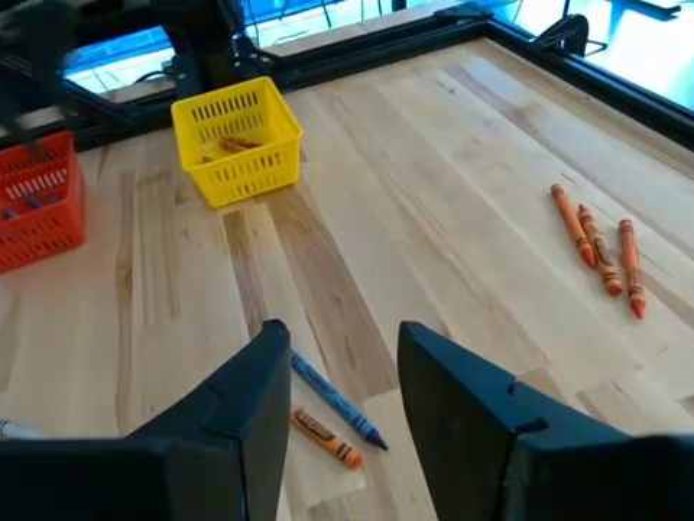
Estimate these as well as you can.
[INFO] fingertips to the blue-grey crayon at 344,407 along approach axis (centimeters): 13.9
[INFO] the orange-red crayon at 607,272 lateral position vs fingertips (centimeters; use signs: + is right): 19.6
